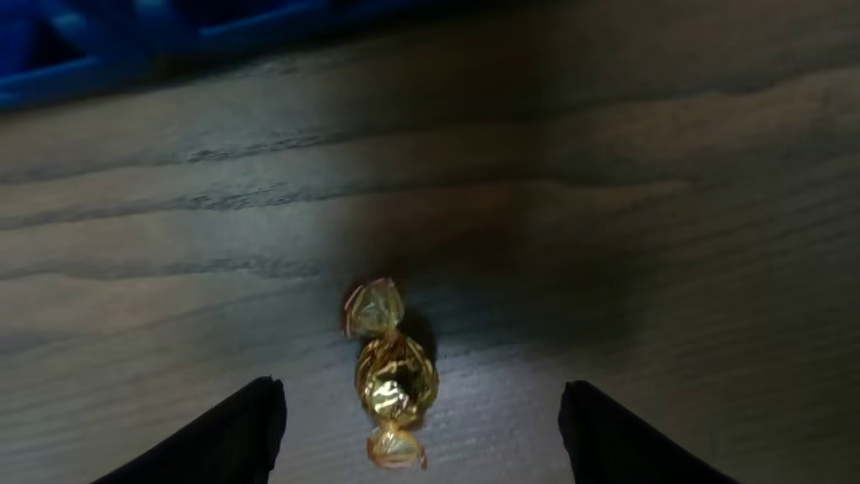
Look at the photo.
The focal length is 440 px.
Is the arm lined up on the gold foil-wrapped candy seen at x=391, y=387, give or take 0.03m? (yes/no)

Yes.

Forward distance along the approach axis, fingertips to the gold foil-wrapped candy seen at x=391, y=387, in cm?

Around 1cm forward.

